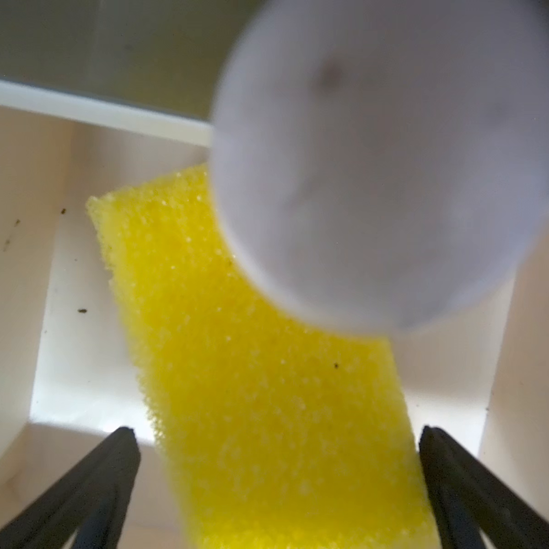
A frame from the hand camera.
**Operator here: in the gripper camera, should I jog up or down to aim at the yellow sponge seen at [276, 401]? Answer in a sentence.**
In this camera frame, the fingers aim at the yellow sponge once they move up.

